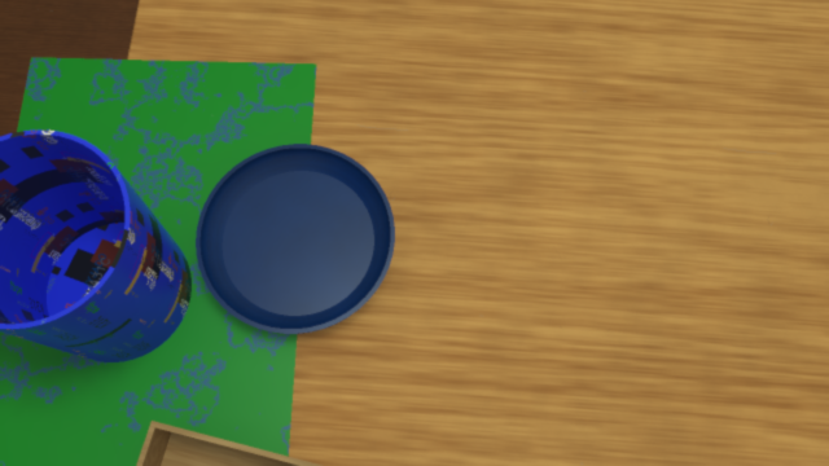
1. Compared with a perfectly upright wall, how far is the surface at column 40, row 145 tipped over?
2°
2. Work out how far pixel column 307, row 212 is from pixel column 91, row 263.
0.179 m
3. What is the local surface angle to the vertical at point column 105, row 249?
90°
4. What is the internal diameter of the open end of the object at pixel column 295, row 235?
0.153 m
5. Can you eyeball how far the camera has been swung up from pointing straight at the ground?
18°
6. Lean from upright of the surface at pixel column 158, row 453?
1°
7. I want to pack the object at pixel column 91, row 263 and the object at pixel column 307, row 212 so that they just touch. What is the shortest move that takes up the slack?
0.011 m
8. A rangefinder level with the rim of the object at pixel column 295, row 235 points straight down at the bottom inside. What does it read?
0.016 m
